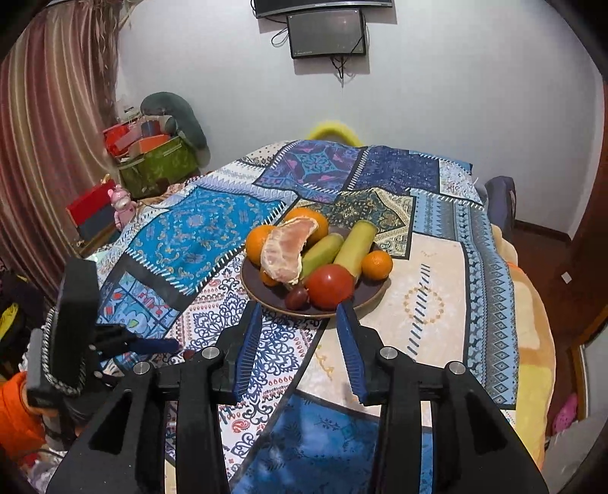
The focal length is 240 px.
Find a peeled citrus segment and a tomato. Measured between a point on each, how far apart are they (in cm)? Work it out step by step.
Peeled citrus segment: pixel (281, 259), depth ≈ 25.5 cm
Tomato: pixel (330, 285), depth ≈ 23.3 cm
Difference in the image plane ≈ 5.6 cm
Depth difference = 25.5 − 23.3 = 2.2 cm
Distance = √(difference in the image plane² + depth difference²) = √(5.6² + 2.2²) = 6.0 cm
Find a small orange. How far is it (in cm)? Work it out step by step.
Position in the image: (376, 266)
Edges: (361, 265), (393, 265)
Size in pixels = 393 − 361 = 32 px
Real size ≈ 3.7 cm
Depth = focal length × real size ÷ size in pixels = 240 × 3.7 ÷ 32 = 27.8 cm
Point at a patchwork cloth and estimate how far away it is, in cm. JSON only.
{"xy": [298, 433], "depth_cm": 16.4}
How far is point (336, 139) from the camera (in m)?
1.228
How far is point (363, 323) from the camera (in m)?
0.246
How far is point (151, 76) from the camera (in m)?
1.153
